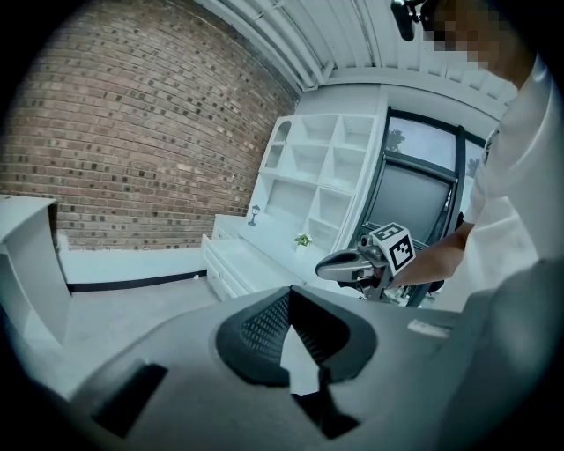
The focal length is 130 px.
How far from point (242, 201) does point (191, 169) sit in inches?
25.91

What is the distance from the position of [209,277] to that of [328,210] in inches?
55.28

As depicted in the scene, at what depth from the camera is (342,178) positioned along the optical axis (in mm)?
1099

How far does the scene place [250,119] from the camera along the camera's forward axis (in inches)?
45.13

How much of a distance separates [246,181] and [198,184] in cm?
52.7

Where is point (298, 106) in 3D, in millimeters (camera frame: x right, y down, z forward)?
(180, -1638, 1495)

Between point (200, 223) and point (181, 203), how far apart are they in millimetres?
281

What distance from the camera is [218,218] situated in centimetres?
113.6

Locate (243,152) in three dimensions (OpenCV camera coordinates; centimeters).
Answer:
(-43.5, -73.7, 126.0)

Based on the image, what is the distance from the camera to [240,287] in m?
0.519

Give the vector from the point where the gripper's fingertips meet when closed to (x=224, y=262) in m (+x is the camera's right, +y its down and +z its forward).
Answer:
(-0.300, 0.133, 0.480)

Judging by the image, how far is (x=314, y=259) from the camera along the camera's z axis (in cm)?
89.2

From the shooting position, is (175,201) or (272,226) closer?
(175,201)

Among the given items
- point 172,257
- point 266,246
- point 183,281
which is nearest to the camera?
point 266,246

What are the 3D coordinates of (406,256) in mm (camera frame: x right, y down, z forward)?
(228, 63, 195)

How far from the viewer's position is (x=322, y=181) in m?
0.991

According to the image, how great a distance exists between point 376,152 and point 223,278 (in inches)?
61.14

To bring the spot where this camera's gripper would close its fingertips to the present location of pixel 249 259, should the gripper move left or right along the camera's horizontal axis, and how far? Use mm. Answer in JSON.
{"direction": "left", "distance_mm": 246}

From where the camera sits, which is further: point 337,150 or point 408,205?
point 408,205

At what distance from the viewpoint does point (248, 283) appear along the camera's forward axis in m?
0.499

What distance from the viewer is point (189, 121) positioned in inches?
29.65

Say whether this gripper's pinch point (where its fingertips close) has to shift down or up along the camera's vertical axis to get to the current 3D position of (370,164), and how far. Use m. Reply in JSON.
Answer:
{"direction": "up", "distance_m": 0.526}

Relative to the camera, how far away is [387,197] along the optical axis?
1246 mm

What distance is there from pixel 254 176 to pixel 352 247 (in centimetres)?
137.5

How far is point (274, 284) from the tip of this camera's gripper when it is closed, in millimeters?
638

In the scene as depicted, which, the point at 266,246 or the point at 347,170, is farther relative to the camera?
the point at 347,170

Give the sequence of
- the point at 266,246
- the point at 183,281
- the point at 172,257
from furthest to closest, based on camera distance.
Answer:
1. the point at 183,281
2. the point at 172,257
3. the point at 266,246
